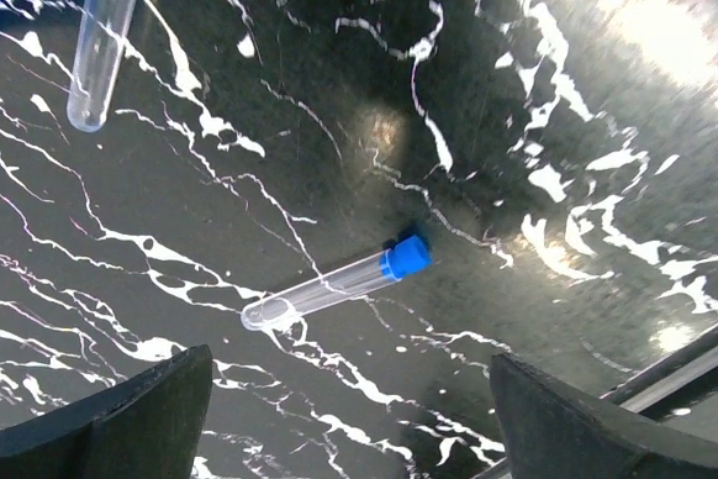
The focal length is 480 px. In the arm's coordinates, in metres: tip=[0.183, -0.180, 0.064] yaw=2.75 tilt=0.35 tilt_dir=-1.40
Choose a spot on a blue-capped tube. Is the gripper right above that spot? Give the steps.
Blue-capped tube: at (385, 268)
Going straight down, the gripper lands at: (378, 277)
Offset right in the image ≈ 0.003 m
Offset up in the image ≈ 0.008 m
Image right, in the arm's axes = (cos(yaw), sin(yaw)) = (cos(2.75), sin(2.75)) = (-0.924, 0.382)
Image up, in the arm's axes = (-sin(yaw), cos(yaw)) = (-0.382, -0.924)
Move = offset right × image right + offset up × image up = 0.003 × (-0.924, 0.382) + 0.008 × (-0.382, -0.924) = (-0.006, -0.006) m
New position = tip + move = (0.183, -0.180) + (-0.006, -0.006) = (0.177, -0.186) m
Distance to move = √((-0.006)² + (-0.006)²) = 0.008 m
Lined up (within 0.02 m)? 0.008 < 0.02, so yes
